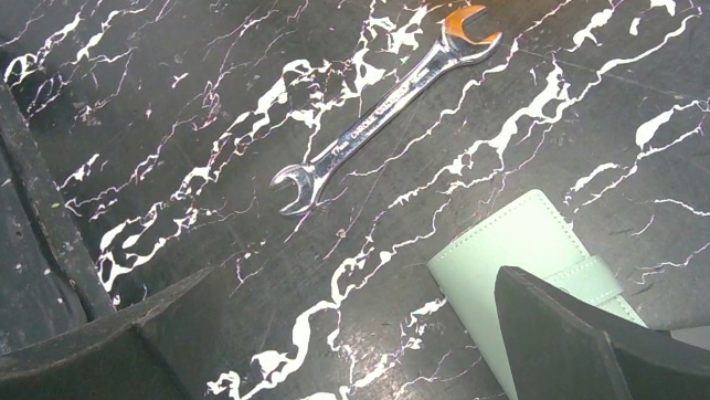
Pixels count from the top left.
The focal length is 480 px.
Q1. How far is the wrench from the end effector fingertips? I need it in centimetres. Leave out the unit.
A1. 20.7

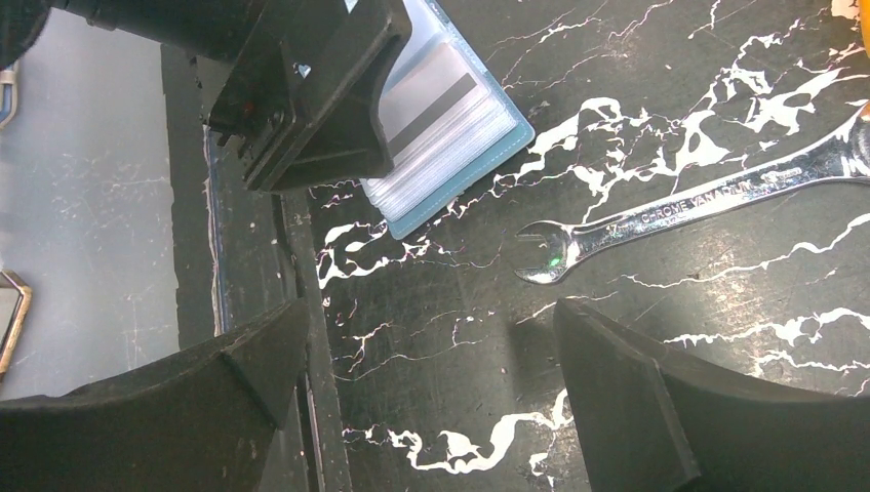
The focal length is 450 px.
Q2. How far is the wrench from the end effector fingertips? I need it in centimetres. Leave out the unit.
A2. 18.2

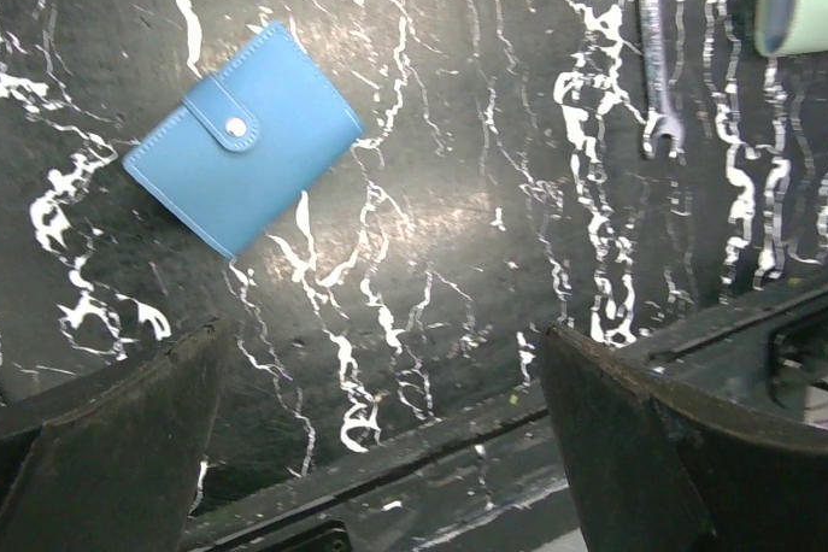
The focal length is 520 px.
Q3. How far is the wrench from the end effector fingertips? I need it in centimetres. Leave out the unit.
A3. 32.5

